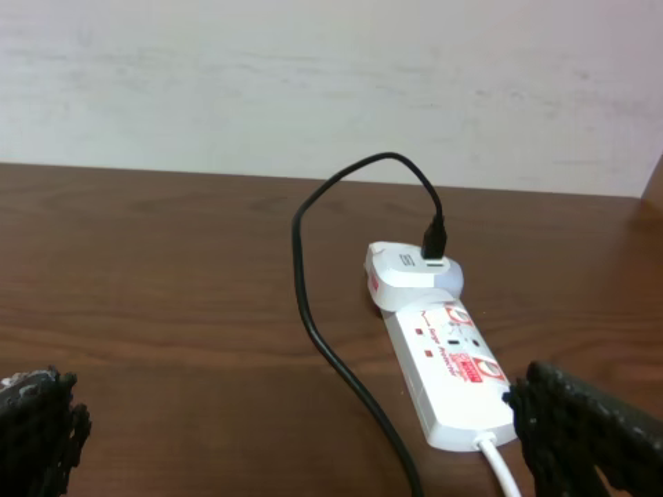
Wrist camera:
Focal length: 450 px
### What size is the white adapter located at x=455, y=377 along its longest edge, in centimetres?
Around 15.5 cm.

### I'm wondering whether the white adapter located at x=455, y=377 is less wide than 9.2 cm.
Yes.

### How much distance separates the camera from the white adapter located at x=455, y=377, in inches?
Around 11.5 in.

